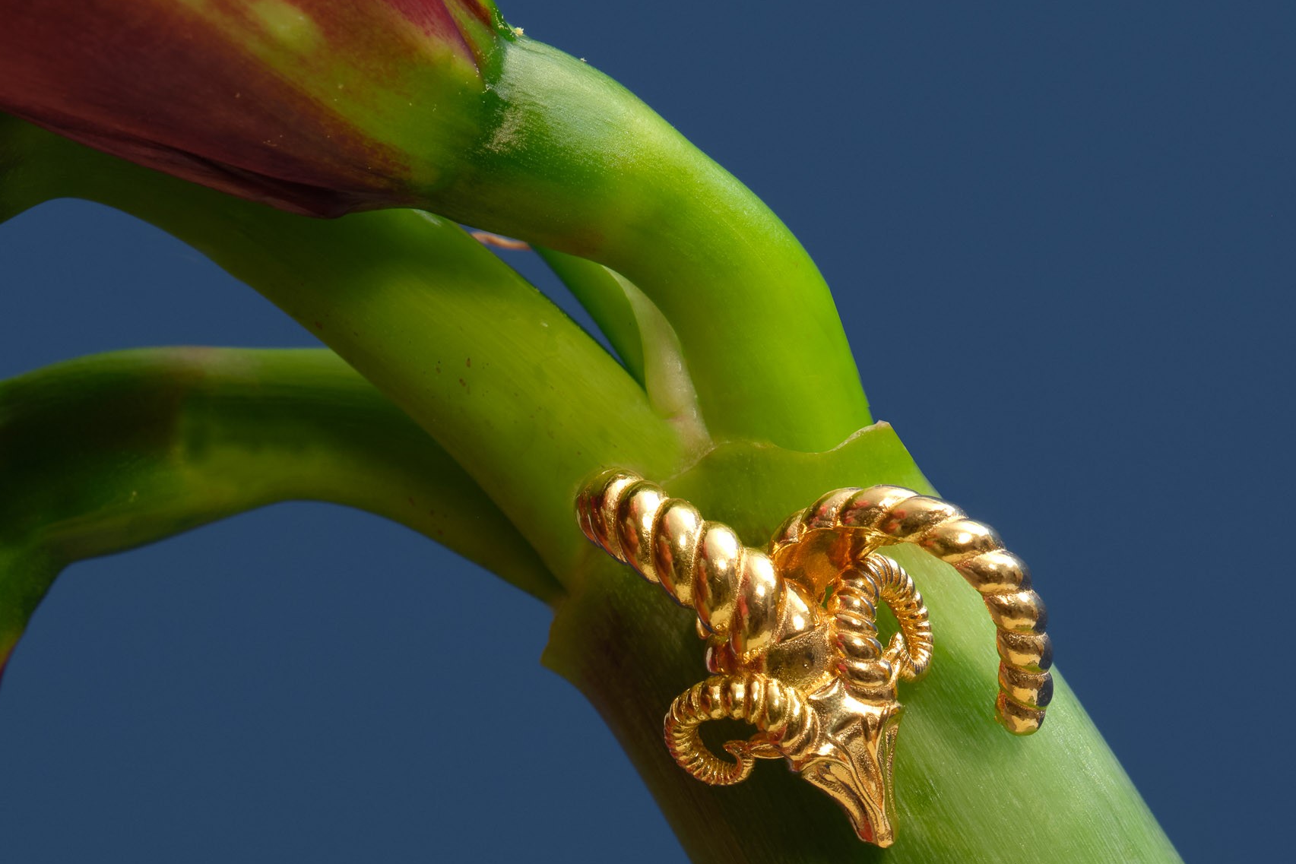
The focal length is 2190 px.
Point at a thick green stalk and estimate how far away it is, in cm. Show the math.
Location: (430, 340)
Edge pixels: (71, 147), (662, 471)
Size in pixels = √((662 − 71)² + (471 − 147)²) = 674 px
Actual size ≈ 4.0 cm
Distance = focal length × actual size / size in pixels = 2190 × 4.0 / 674 = 13.0 cm
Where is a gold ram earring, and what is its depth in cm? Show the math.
Location: (818, 627)
Edge pixels: (586, 535), (1050, 692)
Size in pixels = √((1050 − 586)² + (692 − 535)²) = 490 px
Actual size ≈ 2.7 cm
Distance = focal length × actual size / size in pixels = 2190 × 2.7 / 490 = 12.1 cm
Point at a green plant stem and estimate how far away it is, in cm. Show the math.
Location: (663, 240)
Edge pixels: (488, 78), (865, 424)
Size in pixels = √((865 − 488)² + (424 − 78)²) = 512 px
Actual size ≈ 2.9 cm
Distance = focal length × actual size / size in pixels = 2190 × 2.9 / 512 = 12.4 cm
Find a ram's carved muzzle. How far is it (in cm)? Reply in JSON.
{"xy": [857, 763], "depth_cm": 12.3}
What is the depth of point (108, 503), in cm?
13.8
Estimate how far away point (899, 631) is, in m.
0.127
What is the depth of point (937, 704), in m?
0.127
